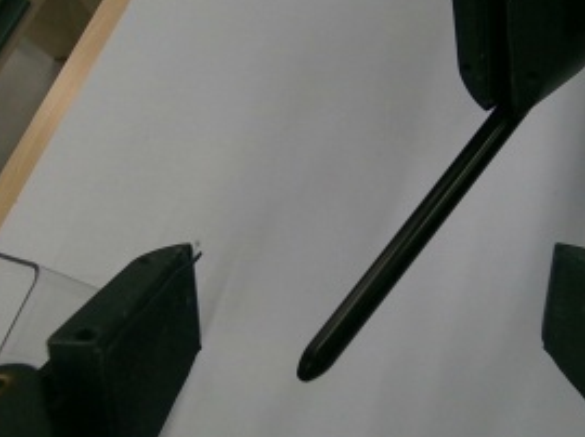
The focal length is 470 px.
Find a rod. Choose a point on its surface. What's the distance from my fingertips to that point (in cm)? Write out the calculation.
Where the fingertips would meet: at (366, 271), depth: about 11.2 cm
Rod: at (382, 277), depth: about 11.0 cm
Forward = object depth - fingertip depth = 11.0 - 11.2 = -0.2 cm
Right of the fingertips: about 0.4 cm
Down from the fingertips: about 0.1 cm
Distance = sqrt(forward^2 + right^2 + down^2) = sqrt((-0.2)^2 + 0.4^2 + 0.1^2) = 0.5 cm
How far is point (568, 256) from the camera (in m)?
0.09
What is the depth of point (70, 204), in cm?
34.3
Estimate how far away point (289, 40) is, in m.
0.31
